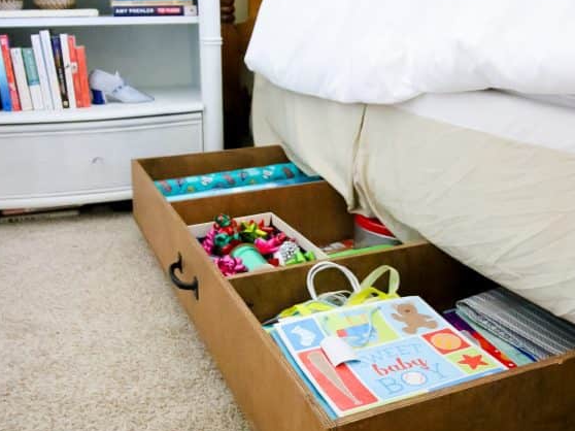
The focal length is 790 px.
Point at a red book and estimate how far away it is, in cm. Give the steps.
Location: (9, 72)
Edge pixels: (3, 33), (17, 108)
Size in the image = sqrt((17 - 3)^2 + (108 - 33)^2) = 76 px
Actual size: about 20.4 cm
Depth = focal length * actual size / size in the image = 790 * 20.4 / 76 = 212.1 cm
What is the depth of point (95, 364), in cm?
146.5
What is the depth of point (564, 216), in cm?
122.3
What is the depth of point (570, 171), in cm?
121.8
